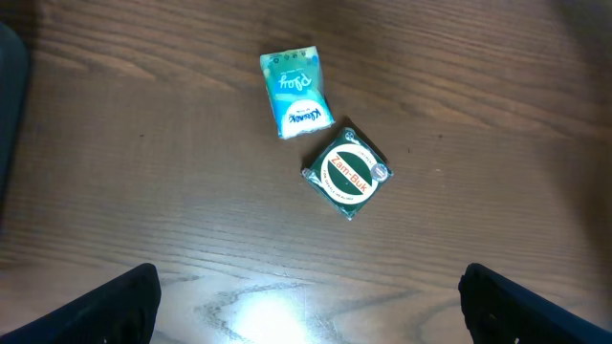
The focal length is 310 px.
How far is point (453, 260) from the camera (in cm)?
33.0
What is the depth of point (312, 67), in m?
0.276
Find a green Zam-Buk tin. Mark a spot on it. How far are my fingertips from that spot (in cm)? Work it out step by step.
Where the fingertips would meet: pixel (306, 282), depth ≈ 9.5 cm
Green Zam-Buk tin: pixel (347, 175), depth ≈ 29.0 cm
Forward = object depth - fingertip depth = 29.0 - 9.5 = 19.5 cm
Right of the fingertips ≈ 3.7 cm
Down from the fingertips ≈ -3.1 cm
Distance = √(forward² + right² + down²) = √(19.5² + 3.7² + (-3.1)²) = 20.1 cm
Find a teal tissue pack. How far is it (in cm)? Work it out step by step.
Position in the image: (292, 66)
Edges: (287, 51), (308, 132)
Apparent span = √((308 - 287)² + (132 - 51)²) = 84 px
True span ≈ 7.4 cm
Distance from the camera = focal length · true span / apparent span = 310 · 7.4 / 84 = 27.3 cm
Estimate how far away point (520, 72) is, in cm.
33.8
